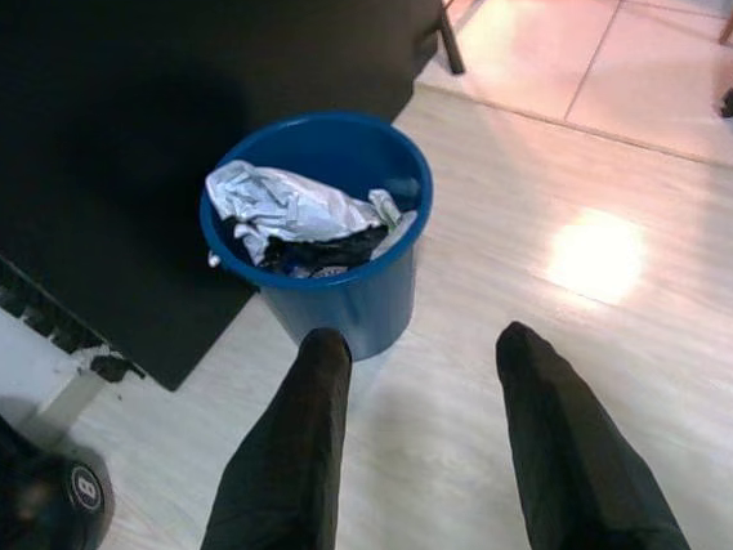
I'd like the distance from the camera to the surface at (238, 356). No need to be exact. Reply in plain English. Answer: The surface at (238, 356) has a depth from the camera of 32 inches.
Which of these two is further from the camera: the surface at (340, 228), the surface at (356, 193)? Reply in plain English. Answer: Between the surface at (340, 228) and the surface at (356, 193), the one lying at greater depth is the surface at (356, 193).
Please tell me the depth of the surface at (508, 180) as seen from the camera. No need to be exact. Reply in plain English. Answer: Looking through the camera, the surface at (508, 180) is about 38 inches away.
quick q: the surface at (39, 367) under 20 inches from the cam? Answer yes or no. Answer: no
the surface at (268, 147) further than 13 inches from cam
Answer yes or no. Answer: yes
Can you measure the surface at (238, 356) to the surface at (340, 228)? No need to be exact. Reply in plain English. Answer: In the real scene, the surface at (238, 356) and the surface at (340, 228) are separated by 12 inches, point to point.
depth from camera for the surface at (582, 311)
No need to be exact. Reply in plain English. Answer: The photo places the surface at (582, 311) at a depth of 31 inches.
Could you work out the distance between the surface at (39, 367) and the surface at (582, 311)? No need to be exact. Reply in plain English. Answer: A string stretched from the surface at (39, 367) to the surface at (582, 311) would measure 30 inches.
